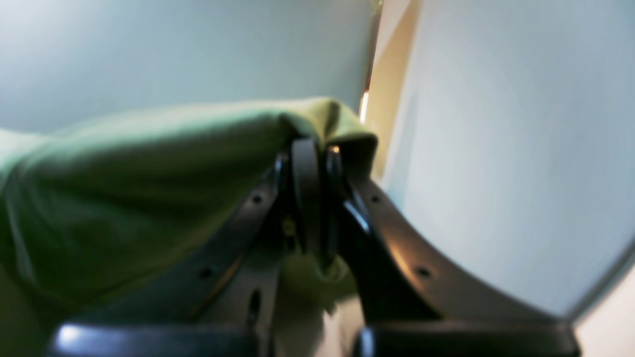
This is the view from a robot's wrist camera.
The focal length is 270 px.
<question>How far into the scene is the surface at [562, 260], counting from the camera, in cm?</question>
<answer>Looks like 21 centimeters.</answer>
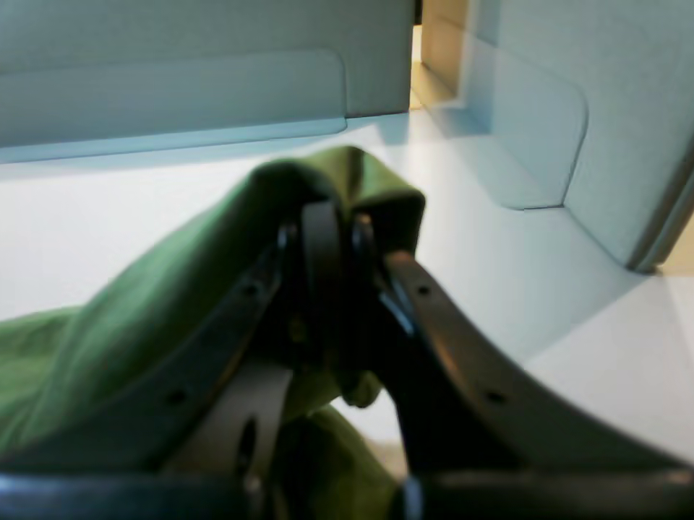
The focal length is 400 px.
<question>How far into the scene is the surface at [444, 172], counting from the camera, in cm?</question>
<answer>Looks like 46 centimeters.</answer>
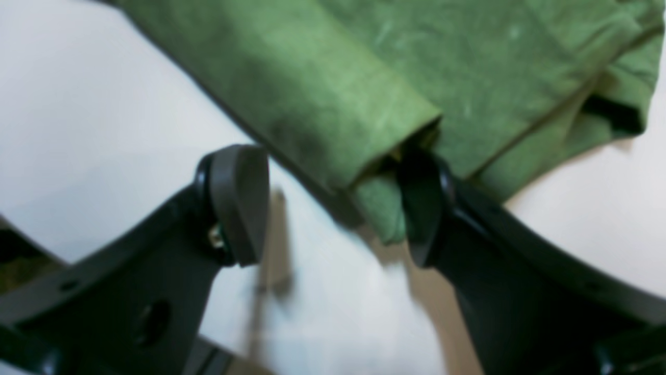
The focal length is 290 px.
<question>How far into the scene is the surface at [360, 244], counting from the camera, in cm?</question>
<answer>Looks like 12 centimeters.</answer>
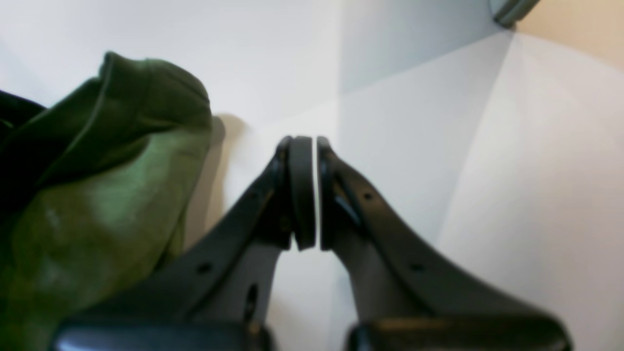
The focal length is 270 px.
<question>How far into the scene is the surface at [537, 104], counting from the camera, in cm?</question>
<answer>Looks like 25 centimeters.</answer>
